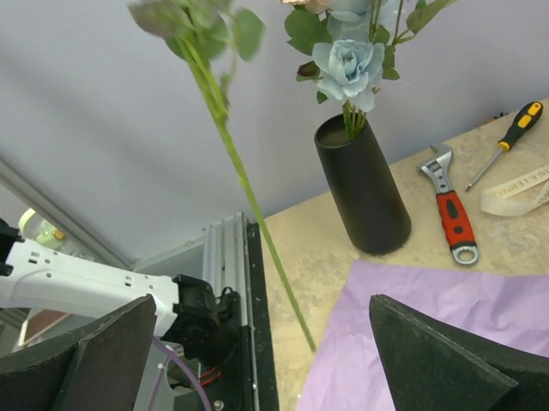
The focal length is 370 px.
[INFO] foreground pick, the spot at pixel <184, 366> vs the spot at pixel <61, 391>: the spot at pixel <61, 391>
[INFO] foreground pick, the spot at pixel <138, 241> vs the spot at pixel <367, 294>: the spot at pixel <367, 294>
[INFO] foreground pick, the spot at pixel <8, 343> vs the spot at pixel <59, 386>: the spot at pixel <59, 386>
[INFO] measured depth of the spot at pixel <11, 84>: 22.5in
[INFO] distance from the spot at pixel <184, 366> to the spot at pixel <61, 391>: 19.4in
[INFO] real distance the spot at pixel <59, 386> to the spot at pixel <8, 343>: 115.6in
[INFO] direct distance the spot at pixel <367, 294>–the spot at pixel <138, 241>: 20.3in
